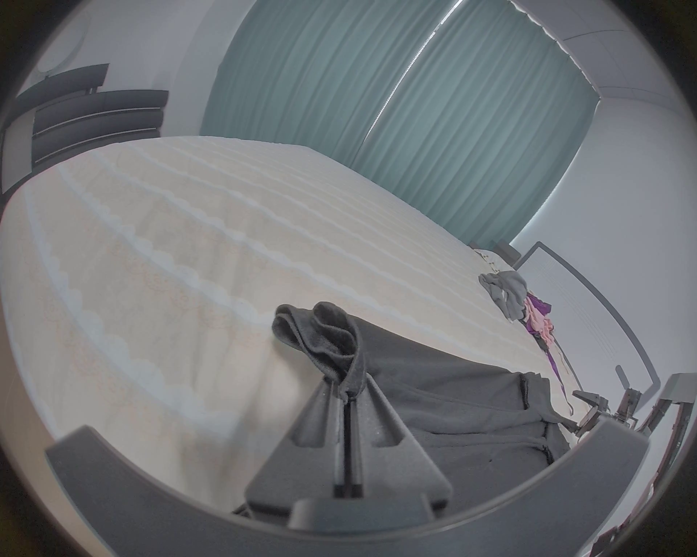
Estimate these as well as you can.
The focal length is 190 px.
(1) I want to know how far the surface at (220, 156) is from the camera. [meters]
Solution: 0.326 meters
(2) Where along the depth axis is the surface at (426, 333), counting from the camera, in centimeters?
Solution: 22.5 centimeters
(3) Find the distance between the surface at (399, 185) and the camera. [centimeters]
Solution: 147.5 centimeters
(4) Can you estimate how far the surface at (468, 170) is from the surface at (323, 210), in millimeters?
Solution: 1619 millimeters
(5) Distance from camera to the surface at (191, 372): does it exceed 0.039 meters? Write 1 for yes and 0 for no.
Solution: 1
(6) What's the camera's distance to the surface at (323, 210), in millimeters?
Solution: 343 millimeters
